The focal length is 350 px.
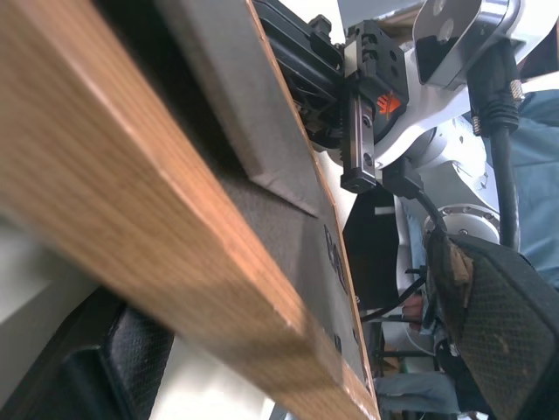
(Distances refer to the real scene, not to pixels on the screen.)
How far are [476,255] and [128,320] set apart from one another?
0.074 meters

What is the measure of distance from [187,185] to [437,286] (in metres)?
0.074

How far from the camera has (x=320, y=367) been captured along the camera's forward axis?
0.066 metres

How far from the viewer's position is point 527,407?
0.203 ft

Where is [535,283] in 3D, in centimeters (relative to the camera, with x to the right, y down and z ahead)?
(5.0, 1.4, 6.6)

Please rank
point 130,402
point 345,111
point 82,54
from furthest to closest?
point 345,111 → point 130,402 → point 82,54

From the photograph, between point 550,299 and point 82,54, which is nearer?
point 82,54

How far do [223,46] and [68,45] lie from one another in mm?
34

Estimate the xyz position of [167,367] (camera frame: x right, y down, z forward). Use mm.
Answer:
(-28, 39, 86)

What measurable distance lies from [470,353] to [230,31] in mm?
91

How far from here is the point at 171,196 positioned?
50mm

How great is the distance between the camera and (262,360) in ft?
0.209

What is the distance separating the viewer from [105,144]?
0.147 ft

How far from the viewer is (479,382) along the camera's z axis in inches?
2.96

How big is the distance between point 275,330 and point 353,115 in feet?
0.338

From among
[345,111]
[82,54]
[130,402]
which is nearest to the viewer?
[82,54]

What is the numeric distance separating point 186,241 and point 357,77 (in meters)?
0.118

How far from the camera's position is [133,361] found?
0.208ft

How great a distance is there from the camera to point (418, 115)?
165mm

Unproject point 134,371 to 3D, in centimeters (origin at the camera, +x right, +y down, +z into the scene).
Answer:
(-2.7, 3.0, 6.3)

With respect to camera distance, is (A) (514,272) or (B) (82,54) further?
(A) (514,272)

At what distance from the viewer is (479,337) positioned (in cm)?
7.4

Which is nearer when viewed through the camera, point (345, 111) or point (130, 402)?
point (130, 402)
